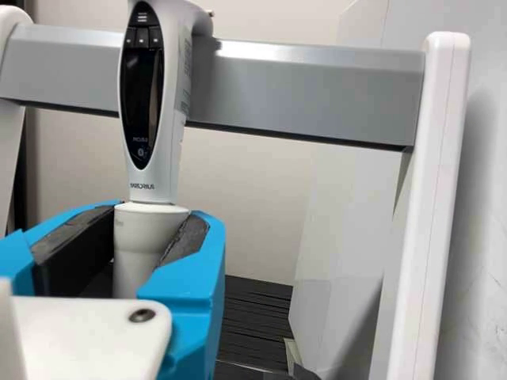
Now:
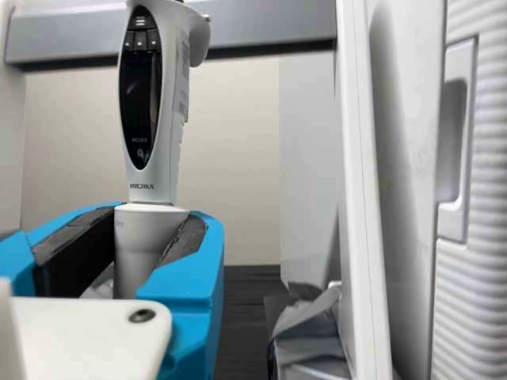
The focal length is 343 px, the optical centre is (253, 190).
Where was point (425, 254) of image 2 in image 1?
out of view
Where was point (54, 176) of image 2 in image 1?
[75, 150]
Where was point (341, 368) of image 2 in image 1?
out of view
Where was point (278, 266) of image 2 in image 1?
[290, 287]
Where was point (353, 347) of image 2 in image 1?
out of view
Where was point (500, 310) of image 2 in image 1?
out of view
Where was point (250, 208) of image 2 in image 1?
[269, 217]
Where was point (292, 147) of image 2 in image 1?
[326, 192]
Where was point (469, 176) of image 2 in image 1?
out of view
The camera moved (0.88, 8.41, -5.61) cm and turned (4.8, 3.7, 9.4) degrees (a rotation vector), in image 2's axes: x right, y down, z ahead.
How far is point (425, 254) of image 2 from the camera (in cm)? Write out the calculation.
Match in image 1: out of view, so can't triangulate
Estimated depth ≈ 22.4 cm
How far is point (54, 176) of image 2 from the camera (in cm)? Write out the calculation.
Match in image 1: (75, 150)
Lens distortion: small
Corrected for the turn = (75, 150) rotated by (-4.8, -3.7, -9.4) degrees = (45, 210)
Disparity in y = 210 − 176 = 34 px
Pixels from centre = 210 − 190 = 20 px
Depth = (focal length × move down − pixels from centre × move ahead) ÷ disparity = (343 × 8.41 − 20 × (-5.61)) ÷ 34 = (2884.63 − (-112.2)) ÷ 34 = 2996.83 ÷ 34 = 88.1 cm
